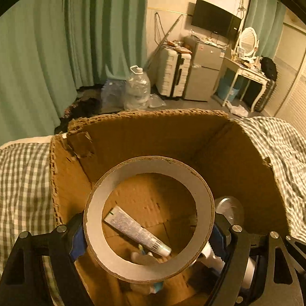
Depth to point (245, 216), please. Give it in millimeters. 179
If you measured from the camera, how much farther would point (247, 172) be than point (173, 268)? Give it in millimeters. 105
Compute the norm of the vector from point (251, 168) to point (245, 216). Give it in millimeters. 80
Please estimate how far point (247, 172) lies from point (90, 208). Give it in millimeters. 201
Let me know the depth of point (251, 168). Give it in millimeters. 169
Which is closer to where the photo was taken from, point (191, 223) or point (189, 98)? point (191, 223)
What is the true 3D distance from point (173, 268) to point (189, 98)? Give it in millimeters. 1895
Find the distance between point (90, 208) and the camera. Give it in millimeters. 85
